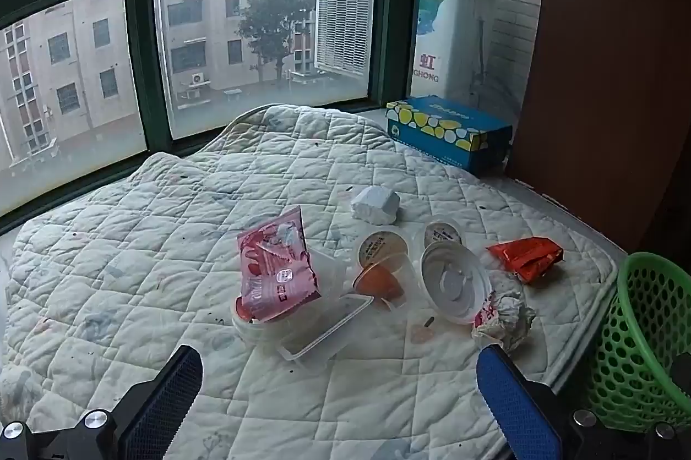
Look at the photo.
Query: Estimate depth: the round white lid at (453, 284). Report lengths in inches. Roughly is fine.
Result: 14
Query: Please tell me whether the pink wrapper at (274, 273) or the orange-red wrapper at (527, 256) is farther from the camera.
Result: orange-red wrapper
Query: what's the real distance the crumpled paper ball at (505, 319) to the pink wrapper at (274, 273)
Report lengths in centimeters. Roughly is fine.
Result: 22
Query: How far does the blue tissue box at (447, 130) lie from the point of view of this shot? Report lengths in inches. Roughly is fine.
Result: 22
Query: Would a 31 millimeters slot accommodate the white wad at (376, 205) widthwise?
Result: No
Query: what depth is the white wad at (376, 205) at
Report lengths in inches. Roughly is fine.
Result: 17
